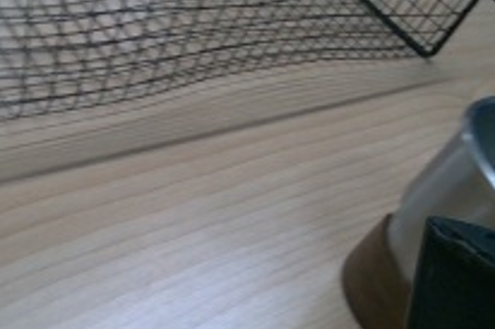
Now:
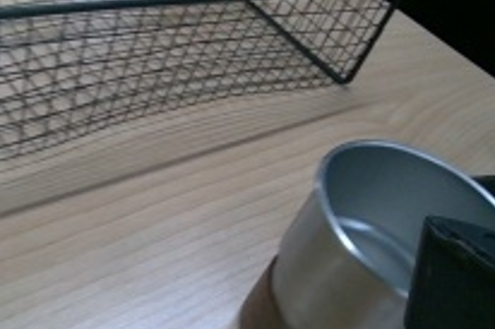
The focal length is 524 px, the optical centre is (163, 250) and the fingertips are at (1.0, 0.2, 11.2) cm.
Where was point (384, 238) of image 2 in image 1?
out of view
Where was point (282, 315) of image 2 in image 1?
[400, 272]
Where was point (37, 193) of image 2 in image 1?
[139, 139]
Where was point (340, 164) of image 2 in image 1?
[483, 118]
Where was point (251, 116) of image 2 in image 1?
[339, 81]
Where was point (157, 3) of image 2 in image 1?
out of view
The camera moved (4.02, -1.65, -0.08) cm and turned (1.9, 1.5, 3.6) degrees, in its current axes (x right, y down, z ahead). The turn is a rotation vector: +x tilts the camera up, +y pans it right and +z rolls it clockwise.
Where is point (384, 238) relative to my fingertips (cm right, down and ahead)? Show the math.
Match in image 1: out of view, so can't triangulate
Estimated depth ≈ 22.2 cm
Right of the camera = (x − centre x) × depth / focal length = (384 − 163) × 22.2 / 524 = 9.4 cm
Down from the camera = (y − centre y) × depth / focal length = (238 − 250) × 22.2 / 524 = -0.5 cm
Offset = (right, down, depth) − fingertips = (9.4, -0.5, 22.2) − (1.0, 0.2, 11.2) = (8.4, -0.7, 11.0) cm
Between the fingers? no
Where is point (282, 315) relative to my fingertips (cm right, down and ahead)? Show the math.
Match in image 1: (400, 272)
Lens distortion: small
With the camera's turn undone = (400, 272) rotated by (-1.9, -1.5, -3.6) degrees = (385, 275)
Disparity in x = 385 − 282 = 103 px
Pixels from centre = 385 − 163 = 222 px
Depth = (focal length × move right − pixels from centre × move ahead) / disparity = (524 × 4.02 − 222 × (-0.08)) / 103 = (2106.48 − (-17.76)) / 103 = 2124.24 / 103 = 20.6 cm
Right of the camera = (x − centre x) × depth / focal length = (282 − 163) × 20.6 / 524 = 4.7 cm
Down from the camera = (y − centre y) × depth / focal length = (315 − 250) × 20.6 / 524 = 2.6 cm
Offset = (right, down, depth) − fingertips = (4.7, 2.6, 20.6) − (1.0, 0.2, 11.2) = (3.7, 2.4, 9.4) cm
Between the fingers? no
